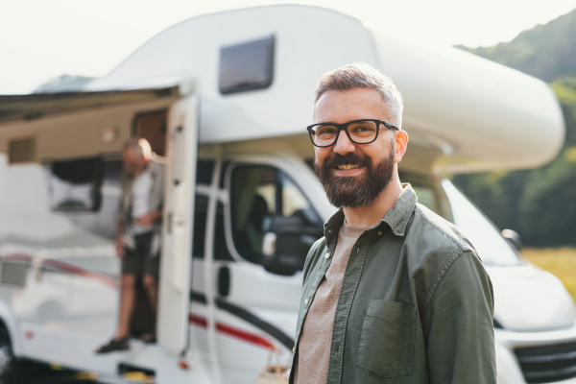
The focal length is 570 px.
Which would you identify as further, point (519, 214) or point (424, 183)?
point (519, 214)

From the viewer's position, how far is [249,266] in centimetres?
396

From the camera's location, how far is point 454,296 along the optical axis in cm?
131

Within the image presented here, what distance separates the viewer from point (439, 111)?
3.50m

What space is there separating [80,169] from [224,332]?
6.80 feet

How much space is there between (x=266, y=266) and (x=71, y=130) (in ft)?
7.99

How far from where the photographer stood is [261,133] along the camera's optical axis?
12.2 feet

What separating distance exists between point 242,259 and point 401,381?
107 inches

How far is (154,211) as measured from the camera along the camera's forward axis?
15.0ft

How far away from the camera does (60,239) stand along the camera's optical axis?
502 cm

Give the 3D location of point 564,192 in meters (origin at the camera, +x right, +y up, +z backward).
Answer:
(17.00, -0.03, -34.94)

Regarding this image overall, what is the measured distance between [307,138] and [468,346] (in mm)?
2559

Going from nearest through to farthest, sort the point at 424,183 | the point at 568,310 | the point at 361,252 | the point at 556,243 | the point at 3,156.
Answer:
the point at 361,252 → the point at 568,310 → the point at 424,183 → the point at 3,156 → the point at 556,243

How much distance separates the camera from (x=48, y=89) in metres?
4.18

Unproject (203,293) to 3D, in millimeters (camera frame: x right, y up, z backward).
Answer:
(-619, -738, -4148)

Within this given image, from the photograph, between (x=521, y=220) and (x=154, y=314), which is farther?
(x=521, y=220)

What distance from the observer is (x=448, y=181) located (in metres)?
4.30

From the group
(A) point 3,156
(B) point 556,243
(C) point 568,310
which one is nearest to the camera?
(C) point 568,310

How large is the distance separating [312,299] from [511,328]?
1.75 metres

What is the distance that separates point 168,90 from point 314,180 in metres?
1.35

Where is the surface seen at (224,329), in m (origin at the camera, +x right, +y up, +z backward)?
(-0.45, -0.97, -4.00)

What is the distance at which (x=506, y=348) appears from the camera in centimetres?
292

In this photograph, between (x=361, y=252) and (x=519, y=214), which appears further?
(x=519, y=214)
